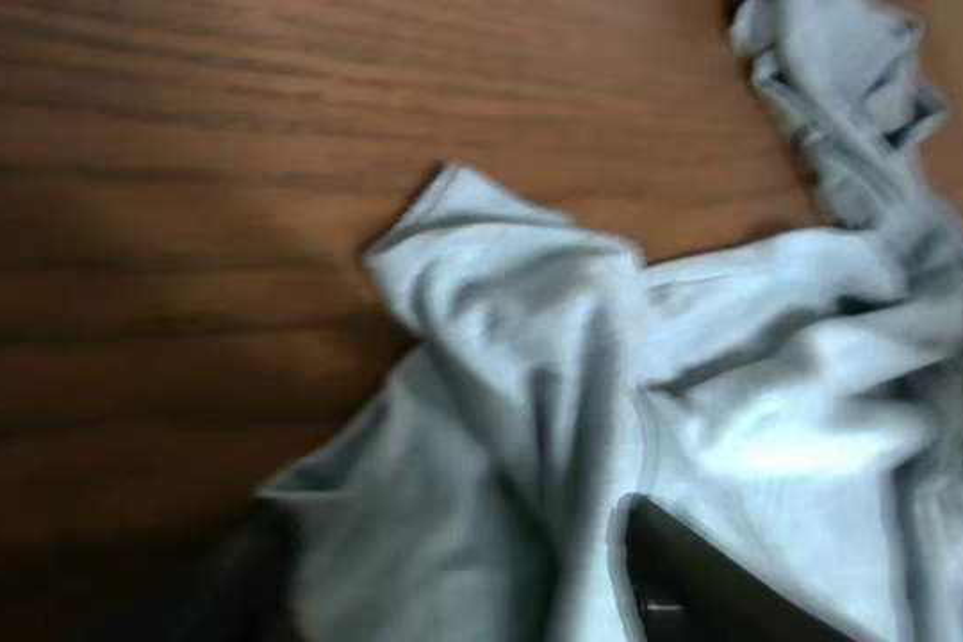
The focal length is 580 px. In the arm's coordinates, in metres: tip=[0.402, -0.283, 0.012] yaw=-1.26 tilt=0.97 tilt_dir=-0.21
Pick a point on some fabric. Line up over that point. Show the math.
Fabric: at (755, 382)
Where the gripper would land: (376, 525)
Offset right in the picture: about 0.127 m
Offset up in the picture: about 0.044 m
Picture right, in the arm's axes = (cos(yaw), sin(yaw)) = (cos(-1.26), sin(-1.26)) = (0.306, -0.952)
Picture up, in the arm's axes = (-sin(yaw), cos(yaw)) = (0.952, 0.306)
Move = offset right * picture right + offset up * picture up = 0.127 * (0.306, -0.952) + 0.044 * (0.952, 0.306) = (0.081, -0.107) m
Goal = tip + move = (0.402, -0.283) + (0.081, -0.107) = (0.483, -0.390) m
Distance to move = sqrt(0.081^2 + (-0.107)^2) = 0.134 m
Lined up to begin with (within 0.02 m)? 0.134 >= 0.02, so no
